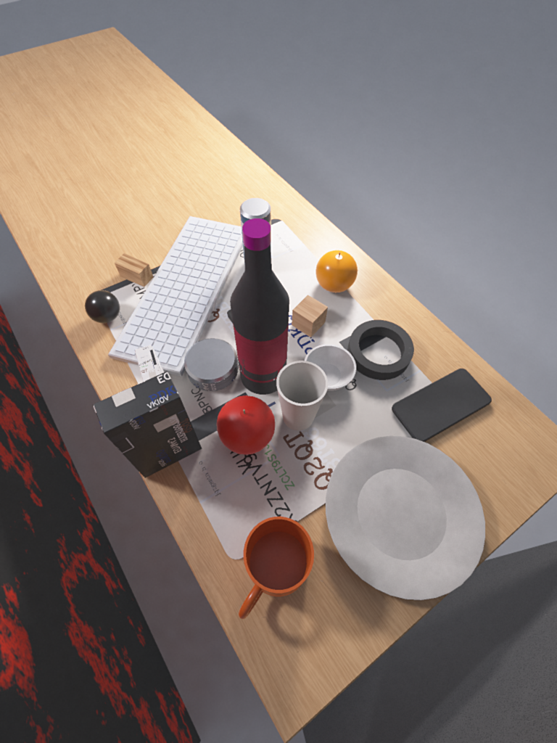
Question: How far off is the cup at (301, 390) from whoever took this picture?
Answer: around 630 mm

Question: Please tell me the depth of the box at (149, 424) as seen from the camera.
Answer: around 490 mm

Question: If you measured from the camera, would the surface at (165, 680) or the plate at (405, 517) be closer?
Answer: the plate at (405, 517)

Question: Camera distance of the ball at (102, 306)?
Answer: around 699 mm

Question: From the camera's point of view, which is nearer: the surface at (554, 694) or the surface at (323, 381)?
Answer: the surface at (554, 694)

